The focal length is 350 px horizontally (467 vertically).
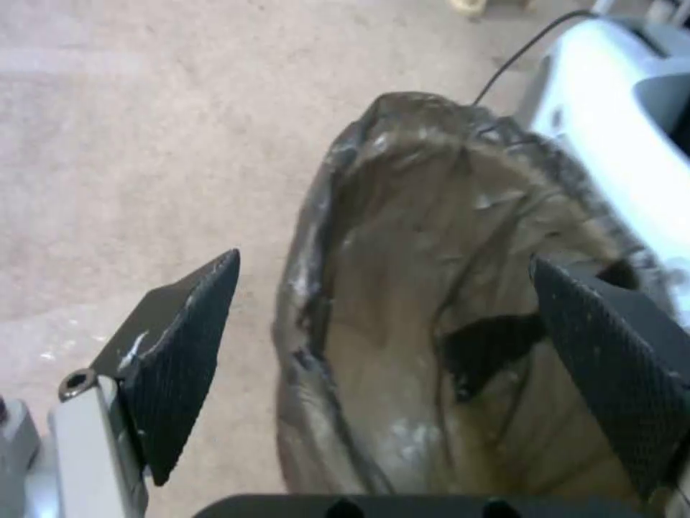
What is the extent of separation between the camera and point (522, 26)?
107.7 centimetres

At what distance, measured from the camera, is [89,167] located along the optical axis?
1.570 ft

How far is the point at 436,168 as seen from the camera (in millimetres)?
270

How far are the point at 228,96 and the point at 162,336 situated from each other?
23.61 inches

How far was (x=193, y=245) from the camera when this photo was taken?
46.5 centimetres

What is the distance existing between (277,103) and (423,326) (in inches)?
16.92

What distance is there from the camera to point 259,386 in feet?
1.326

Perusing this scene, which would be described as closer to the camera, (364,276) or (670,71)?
(364,276)

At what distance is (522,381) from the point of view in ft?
1.040

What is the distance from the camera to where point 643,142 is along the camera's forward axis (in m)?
0.430

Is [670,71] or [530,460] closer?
[530,460]

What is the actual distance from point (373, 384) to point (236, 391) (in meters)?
0.155

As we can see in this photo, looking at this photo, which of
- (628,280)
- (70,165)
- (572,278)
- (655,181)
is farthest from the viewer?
(70,165)

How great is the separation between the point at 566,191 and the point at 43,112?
2.144 ft

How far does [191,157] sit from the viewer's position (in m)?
0.530

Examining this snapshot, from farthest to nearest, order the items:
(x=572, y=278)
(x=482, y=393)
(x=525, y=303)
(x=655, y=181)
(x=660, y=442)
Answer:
(x=655, y=181)
(x=482, y=393)
(x=525, y=303)
(x=572, y=278)
(x=660, y=442)

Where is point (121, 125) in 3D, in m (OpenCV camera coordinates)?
(-0.334, -0.155, 0.525)

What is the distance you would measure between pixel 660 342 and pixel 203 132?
1.940ft

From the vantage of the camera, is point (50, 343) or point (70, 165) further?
point (70, 165)

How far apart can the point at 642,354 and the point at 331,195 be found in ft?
0.487

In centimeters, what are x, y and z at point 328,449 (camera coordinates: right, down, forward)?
(-0.6, 5.7, 14.5)

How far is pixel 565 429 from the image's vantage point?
280 millimetres

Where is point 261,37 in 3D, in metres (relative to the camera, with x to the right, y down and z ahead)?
(-0.167, -0.344, 0.716)
